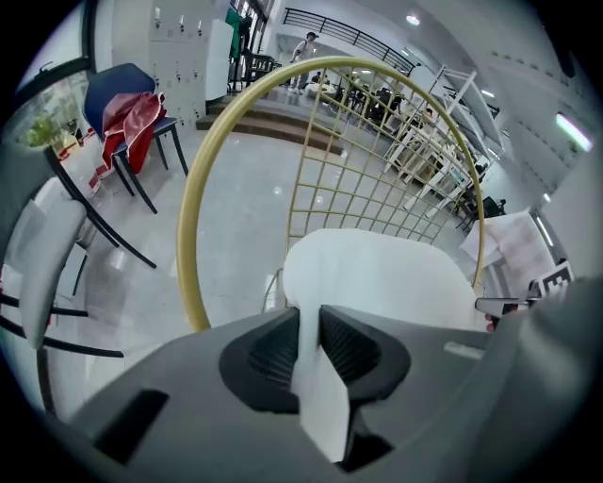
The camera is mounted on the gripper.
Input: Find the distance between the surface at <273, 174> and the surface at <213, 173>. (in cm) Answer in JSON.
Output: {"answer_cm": 44.7}
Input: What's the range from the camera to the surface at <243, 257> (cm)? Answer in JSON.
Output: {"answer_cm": 64.4}
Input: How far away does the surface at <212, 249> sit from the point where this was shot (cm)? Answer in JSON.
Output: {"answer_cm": 61.4}
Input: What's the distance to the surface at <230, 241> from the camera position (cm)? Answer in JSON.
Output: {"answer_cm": 66.4}
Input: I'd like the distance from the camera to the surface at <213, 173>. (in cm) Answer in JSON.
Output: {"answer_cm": 87.1}
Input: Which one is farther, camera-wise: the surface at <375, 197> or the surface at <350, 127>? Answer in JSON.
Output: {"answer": "surface at <350, 127>"}
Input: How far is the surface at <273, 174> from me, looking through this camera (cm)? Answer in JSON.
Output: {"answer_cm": 103.1}
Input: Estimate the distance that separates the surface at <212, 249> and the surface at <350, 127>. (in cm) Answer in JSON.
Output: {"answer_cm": 236.8}
